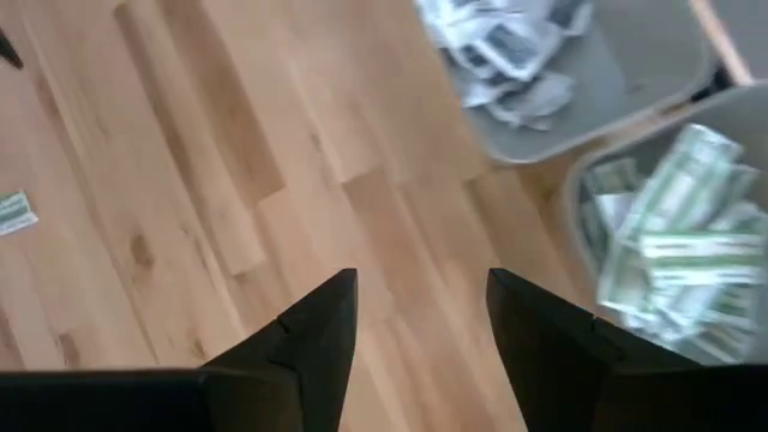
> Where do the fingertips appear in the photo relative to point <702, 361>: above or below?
Above
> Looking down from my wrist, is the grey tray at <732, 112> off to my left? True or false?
False
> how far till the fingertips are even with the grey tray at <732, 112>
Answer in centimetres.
About 14.7 cm
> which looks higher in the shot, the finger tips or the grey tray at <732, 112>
The grey tray at <732, 112>
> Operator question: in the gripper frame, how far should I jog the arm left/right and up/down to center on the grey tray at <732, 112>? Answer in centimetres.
19.8 cm to the right; 3.2 cm up
